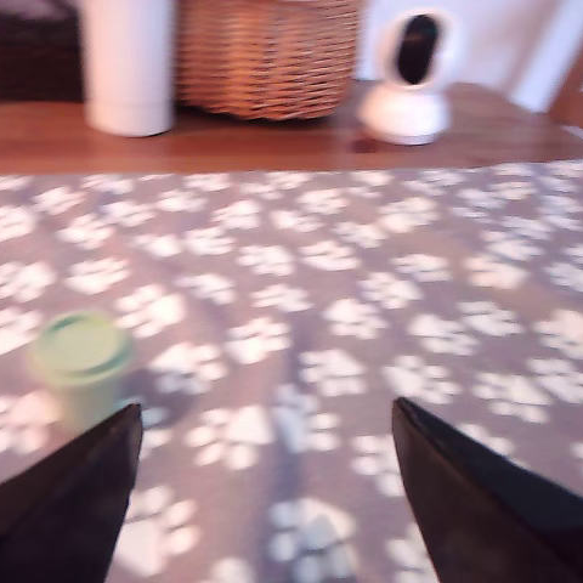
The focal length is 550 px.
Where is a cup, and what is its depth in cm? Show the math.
Position in the image: (81, 352)
Opposite edges: (49, 387), (130, 338)
Size in pixels = √((130 - 49)² + (387 - 338)²) = 95 px
Physical size ≈ 3.3 cm
Distance = focal length · physical size / size in pixels = 550 · 3.3 / 95 = 19.1 cm
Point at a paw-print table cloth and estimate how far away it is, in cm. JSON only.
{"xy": [286, 300], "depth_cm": 30.7}
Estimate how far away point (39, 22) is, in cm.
47.4
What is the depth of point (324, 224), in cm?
38.5
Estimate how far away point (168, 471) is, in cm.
21.0
